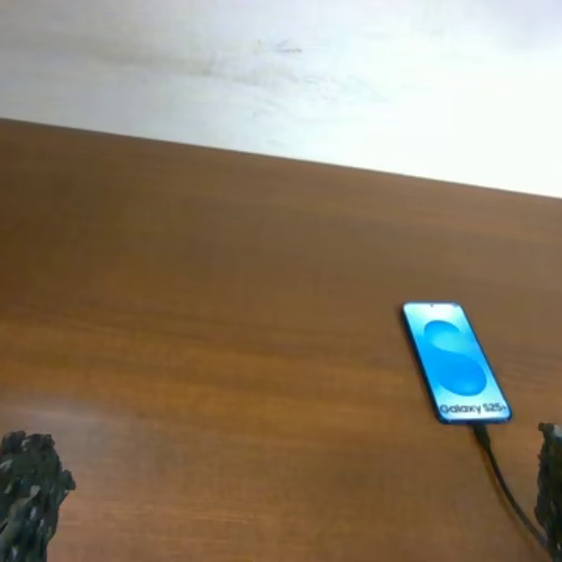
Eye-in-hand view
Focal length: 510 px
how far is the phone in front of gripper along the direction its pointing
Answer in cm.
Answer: 32.9 centimetres
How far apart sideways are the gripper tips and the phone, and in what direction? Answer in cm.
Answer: right by 16.1 centimetres
